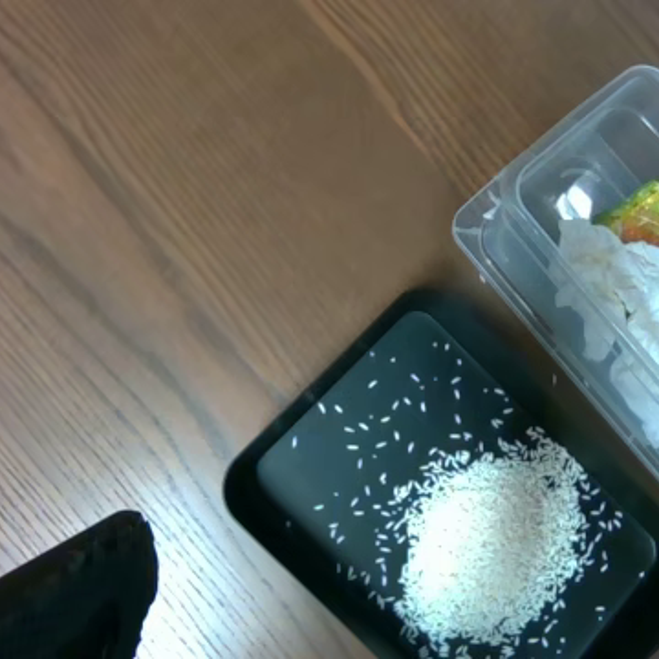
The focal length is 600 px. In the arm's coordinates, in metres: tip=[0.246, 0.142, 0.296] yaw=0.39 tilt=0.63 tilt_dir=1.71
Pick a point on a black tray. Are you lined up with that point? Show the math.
Black tray: pixel (290, 478)
Spot straight below the gripper: (328, 449)
Offset right in the picture ≈ -0.024 m
Offset up in the picture ≈ -0.019 m
Picture right, in the arm's axes = (cos(yaw), sin(yaw)) = (cos(0.39), sin(0.39)) = (0.925, 0.380)
Picture up, in the arm's axes = (-sin(yaw), cos(yaw)) = (-0.380, 0.925)
Move = offset right × picture right + offset up × picture up = -0.024 × (0.925, 0.380) + (-0.019) × (-0.380, 0.925) = (-0.015, -0.027) m
Goal = tip + move = (0.246, 0.142) + (-0.015, -0.027) = (0.231, 0.115) m
Length of the move = √((-0.015)² + (-0.027)²) = 0.031 m
Lined up (within 0.02 m)? 0.031 ≥ 0.02, so no
